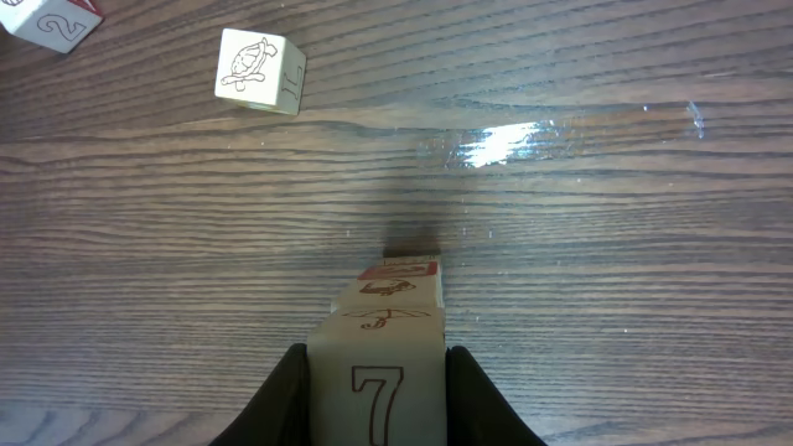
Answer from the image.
Operator: Does the cube at (260, 62) measure wider than 8 cm across?
(A) No
(B) Yes
Robot: (A) No
